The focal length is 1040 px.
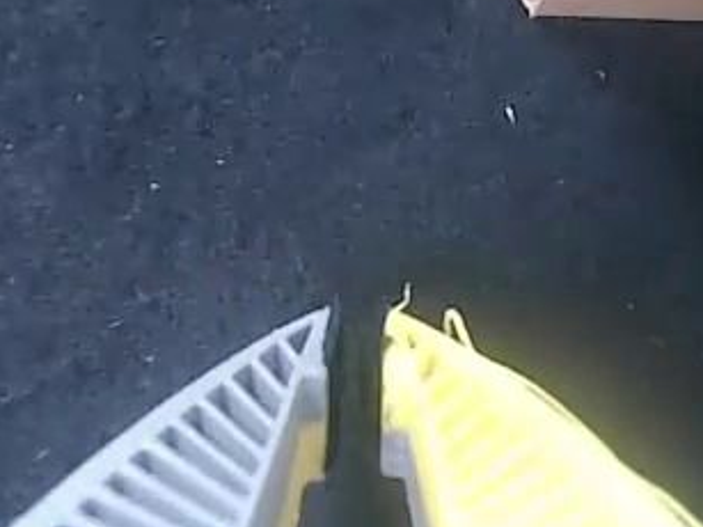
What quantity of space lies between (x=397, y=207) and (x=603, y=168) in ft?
0.101

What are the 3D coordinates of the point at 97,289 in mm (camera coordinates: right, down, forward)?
(-36, 3, 152)

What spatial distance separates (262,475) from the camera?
0.342 feet

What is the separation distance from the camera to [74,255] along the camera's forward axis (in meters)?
0.153

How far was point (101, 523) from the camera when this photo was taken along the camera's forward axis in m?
0.098

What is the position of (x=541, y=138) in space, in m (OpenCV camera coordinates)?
(0.028, -0.018, 0.150)

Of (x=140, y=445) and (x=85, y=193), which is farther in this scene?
(x=85, y=193)

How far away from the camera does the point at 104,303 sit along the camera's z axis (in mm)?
152

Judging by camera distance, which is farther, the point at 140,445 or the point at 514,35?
the point at 514,35

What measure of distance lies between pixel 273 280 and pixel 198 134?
0.079 feet

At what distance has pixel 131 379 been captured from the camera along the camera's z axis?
15.1 centimetres

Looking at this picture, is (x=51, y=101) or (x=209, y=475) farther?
(x=51, y=101)

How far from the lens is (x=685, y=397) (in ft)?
0.482

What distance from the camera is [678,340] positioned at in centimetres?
14.7

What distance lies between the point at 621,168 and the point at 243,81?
57 mm

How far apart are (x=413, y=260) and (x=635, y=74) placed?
1.69 inches

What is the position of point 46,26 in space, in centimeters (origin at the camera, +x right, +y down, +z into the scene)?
(-4.4, -3.5, 15.4)

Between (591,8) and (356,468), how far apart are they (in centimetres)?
7.1

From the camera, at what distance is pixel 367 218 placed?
150 millimetres

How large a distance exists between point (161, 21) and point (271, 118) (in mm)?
22

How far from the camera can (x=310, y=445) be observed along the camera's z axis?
0.388 ft
